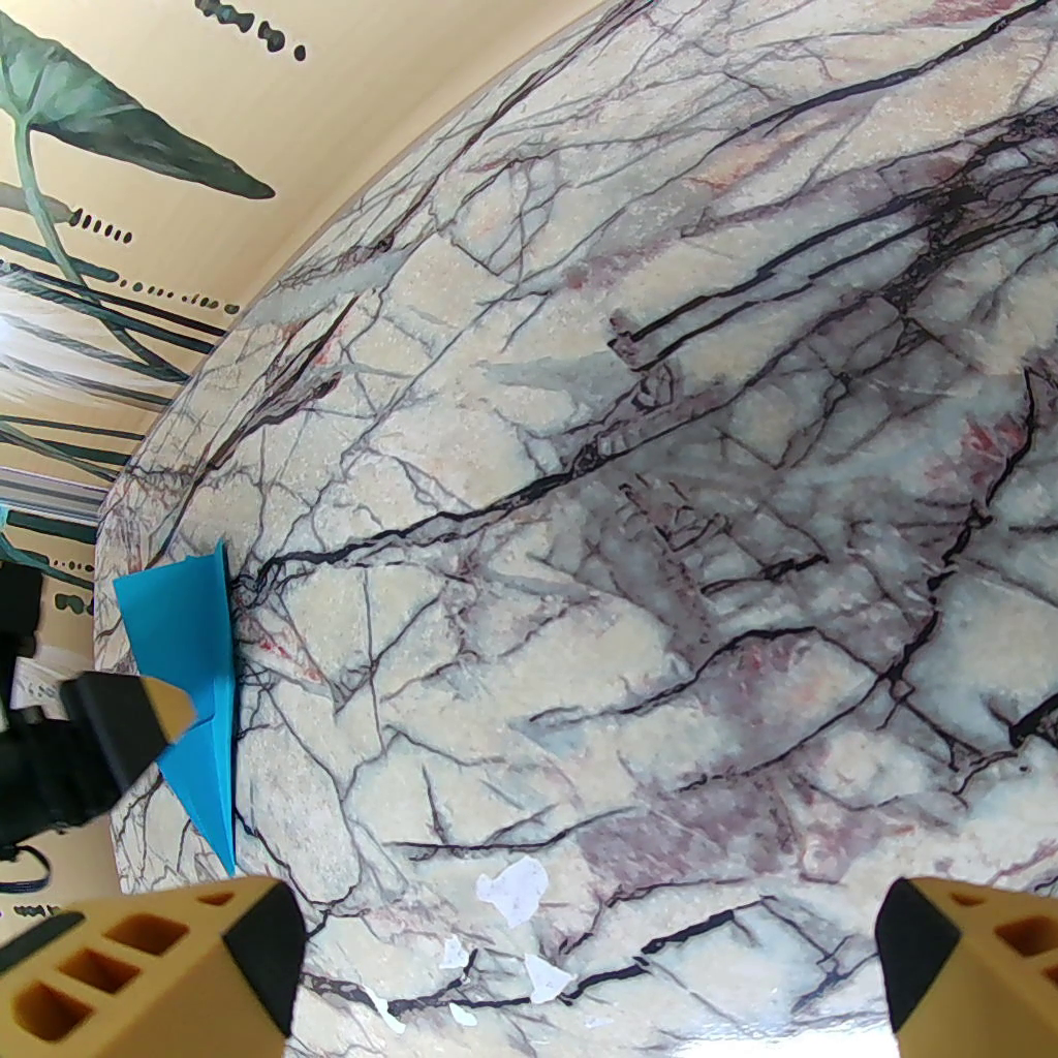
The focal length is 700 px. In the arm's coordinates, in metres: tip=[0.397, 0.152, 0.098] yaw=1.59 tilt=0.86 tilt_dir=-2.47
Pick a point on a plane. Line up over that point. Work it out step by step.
Plane: at (189, 671)
Spot straight below the gripper: (823, 770)
Offset right in the picture: about -0.353 m
Offset up in the picture: about 0.015 m
Picture right, in the arm's axes = (cos(yaw), sin(yaw)) = (cos(1.59), sin(1.59)) = (-0.019, 1.000)
Picture up, in the arm's axes = (-sin(yaw), cos(yaw)) = (-1.000, -0.019)
Move = offset right * picture right + offset up * picture up = -0.353 * (-0.019, 1.000) + 0.015 * (-1.000, -0.019) = (-0.008, -0.353) m
Target = tip + move = (0.397, 0.152) + (-0.008, -0.353) = (0.389, -0.201) m
Distance to move = sqrt((-0.008)^2 + (-0.353)^2) = 0.353 m
Already lined up (within 0.02 m)? 0.353 >= 0.02, so no
